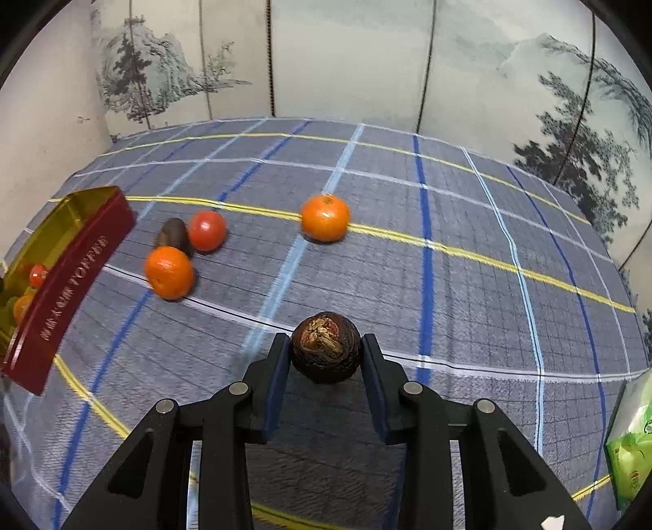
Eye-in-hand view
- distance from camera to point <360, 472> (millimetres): 99
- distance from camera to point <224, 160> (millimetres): 315
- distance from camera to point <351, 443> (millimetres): 110
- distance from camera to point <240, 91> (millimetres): 749
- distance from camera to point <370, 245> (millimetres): 202
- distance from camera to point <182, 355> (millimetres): 137
